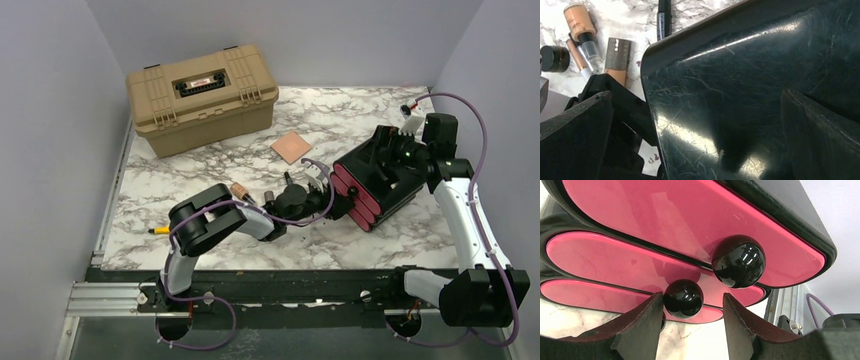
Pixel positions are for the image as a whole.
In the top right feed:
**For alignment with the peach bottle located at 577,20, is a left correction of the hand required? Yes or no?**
Yes

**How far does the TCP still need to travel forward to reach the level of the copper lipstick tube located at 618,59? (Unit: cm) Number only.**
19.9

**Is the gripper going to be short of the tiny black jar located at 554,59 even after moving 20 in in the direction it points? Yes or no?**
No

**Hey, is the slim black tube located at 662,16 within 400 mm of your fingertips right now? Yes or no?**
Yes

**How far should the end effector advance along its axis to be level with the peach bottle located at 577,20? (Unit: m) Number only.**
0.267

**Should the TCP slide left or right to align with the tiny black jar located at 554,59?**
left

